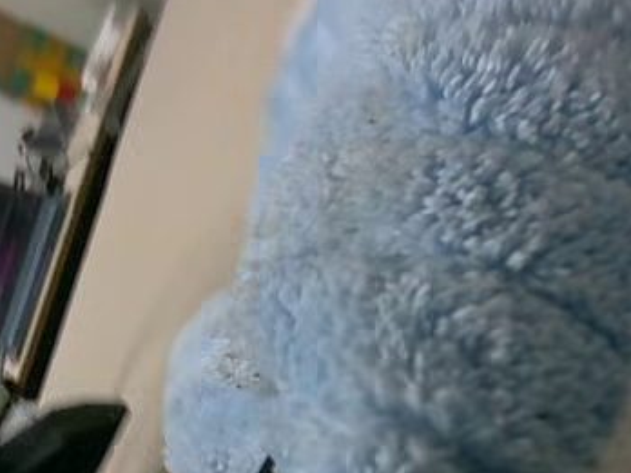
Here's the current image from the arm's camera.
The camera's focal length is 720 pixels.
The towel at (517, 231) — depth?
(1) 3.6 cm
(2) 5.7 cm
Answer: (2)
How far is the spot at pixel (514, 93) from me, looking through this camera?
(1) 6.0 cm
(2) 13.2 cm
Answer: (1)
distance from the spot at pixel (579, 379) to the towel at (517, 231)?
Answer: 1.2 cm.
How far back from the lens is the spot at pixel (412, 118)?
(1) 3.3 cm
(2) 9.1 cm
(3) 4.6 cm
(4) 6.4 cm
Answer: (4)
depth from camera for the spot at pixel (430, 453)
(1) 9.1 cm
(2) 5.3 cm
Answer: (2)
